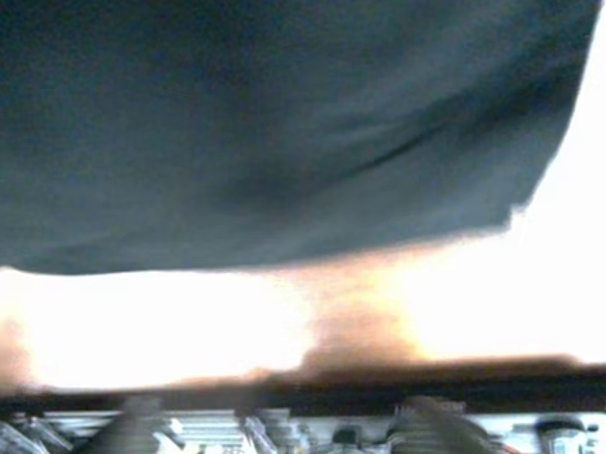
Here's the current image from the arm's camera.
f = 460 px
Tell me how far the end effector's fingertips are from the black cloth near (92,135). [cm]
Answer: 16.0
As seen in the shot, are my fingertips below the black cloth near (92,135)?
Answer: yes
